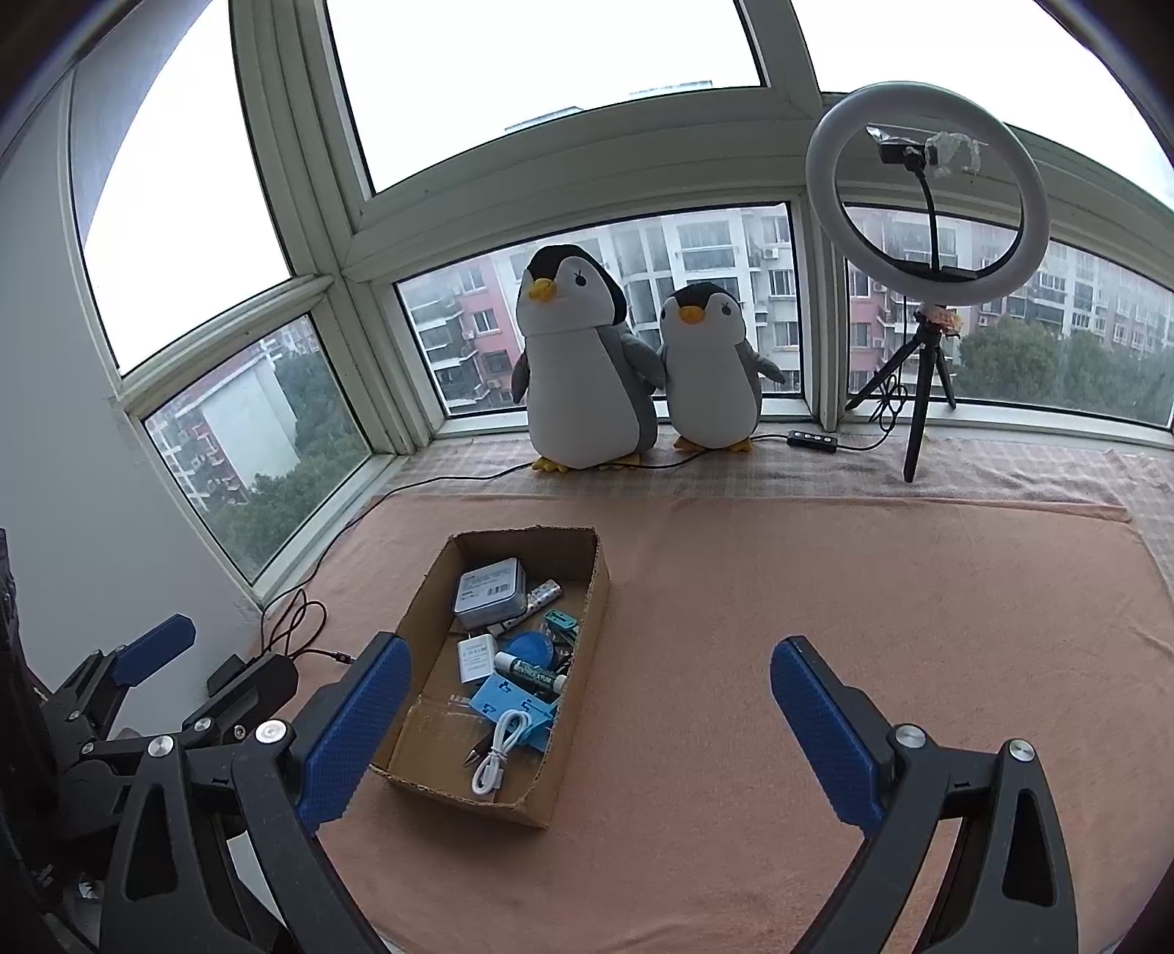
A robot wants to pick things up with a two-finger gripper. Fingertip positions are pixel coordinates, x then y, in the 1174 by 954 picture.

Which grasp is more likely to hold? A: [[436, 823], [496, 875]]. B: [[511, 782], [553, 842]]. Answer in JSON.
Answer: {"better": "B", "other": "misses"}

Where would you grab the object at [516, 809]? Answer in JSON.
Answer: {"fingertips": [[548, 716], [587, 746]]}

